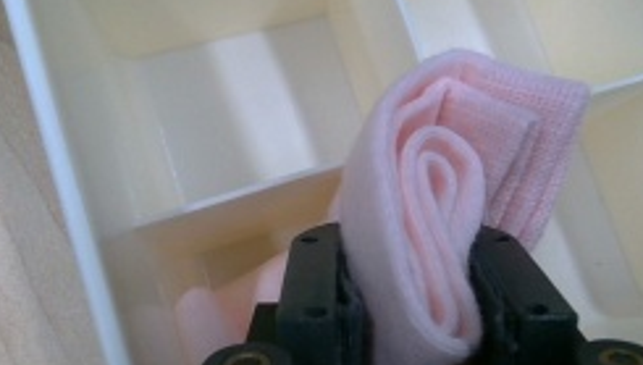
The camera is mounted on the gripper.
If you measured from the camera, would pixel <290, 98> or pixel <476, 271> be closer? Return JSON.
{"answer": "pixel <476, 271>"}

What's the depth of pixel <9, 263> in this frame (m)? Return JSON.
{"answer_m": 0.147}

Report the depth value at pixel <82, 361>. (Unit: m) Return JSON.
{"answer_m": 0.143}

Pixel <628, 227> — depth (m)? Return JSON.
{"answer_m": 0.164}

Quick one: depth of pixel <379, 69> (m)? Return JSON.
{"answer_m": 0.146}

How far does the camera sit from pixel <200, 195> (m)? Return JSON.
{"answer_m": 0.155}

